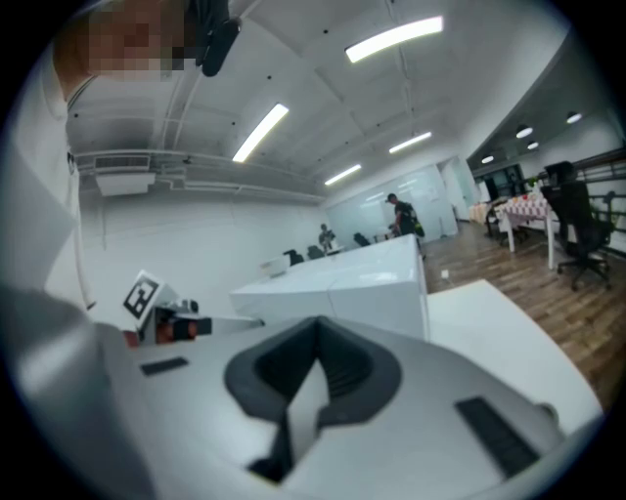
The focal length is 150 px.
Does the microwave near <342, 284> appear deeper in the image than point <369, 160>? no
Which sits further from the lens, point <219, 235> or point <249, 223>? point <249, 223>
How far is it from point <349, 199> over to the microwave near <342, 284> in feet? 19.4 ft
